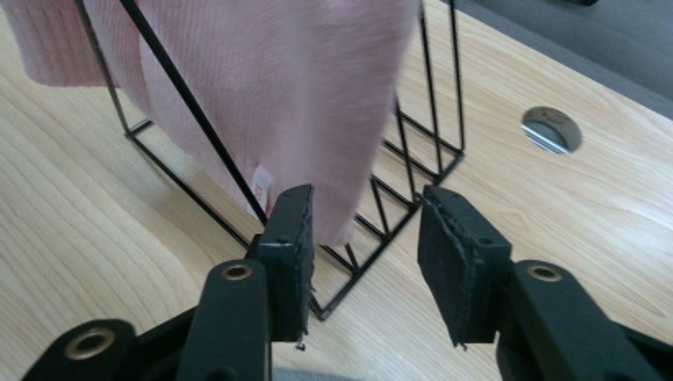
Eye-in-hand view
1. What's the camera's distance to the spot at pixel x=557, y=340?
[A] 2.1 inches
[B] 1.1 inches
[A]
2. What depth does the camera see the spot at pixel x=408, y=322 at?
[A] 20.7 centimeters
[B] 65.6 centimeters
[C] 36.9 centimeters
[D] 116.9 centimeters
[A]
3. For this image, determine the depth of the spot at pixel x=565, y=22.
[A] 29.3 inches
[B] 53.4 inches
[B]
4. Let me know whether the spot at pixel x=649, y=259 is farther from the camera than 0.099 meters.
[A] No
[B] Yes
[B]
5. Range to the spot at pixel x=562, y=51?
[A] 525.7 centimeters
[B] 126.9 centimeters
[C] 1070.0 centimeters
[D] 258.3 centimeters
[B]
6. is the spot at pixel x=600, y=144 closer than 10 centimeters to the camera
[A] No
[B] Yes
[A]
